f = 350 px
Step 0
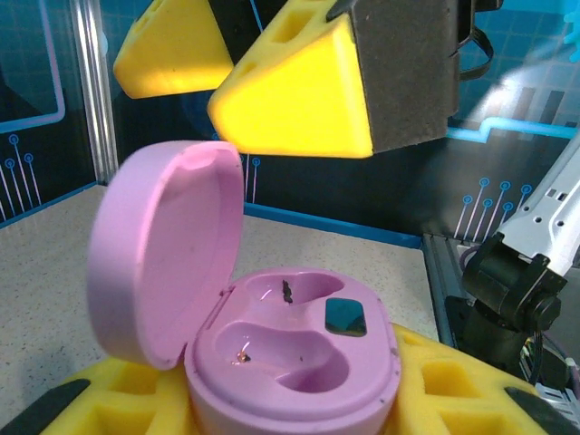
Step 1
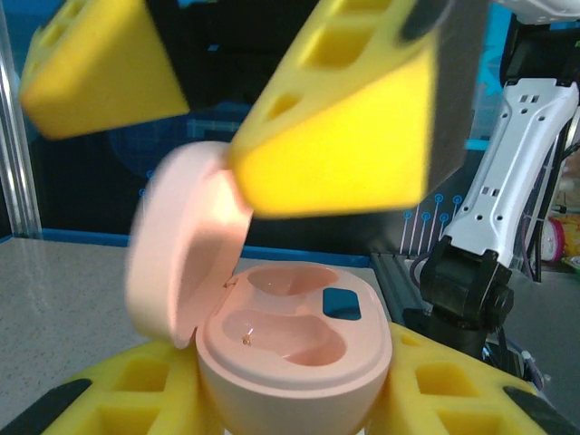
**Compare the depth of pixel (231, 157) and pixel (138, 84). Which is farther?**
Pixel (138, 84).

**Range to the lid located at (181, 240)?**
2.2 inches.

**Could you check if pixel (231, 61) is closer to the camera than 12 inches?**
Yep.

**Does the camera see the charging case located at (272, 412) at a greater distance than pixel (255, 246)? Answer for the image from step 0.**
Nope.

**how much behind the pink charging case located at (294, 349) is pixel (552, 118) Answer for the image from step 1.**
10.8 inches.

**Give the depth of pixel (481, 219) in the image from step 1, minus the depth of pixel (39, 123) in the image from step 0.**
-11.5 inches.

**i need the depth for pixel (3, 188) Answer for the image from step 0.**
24.2 inches.

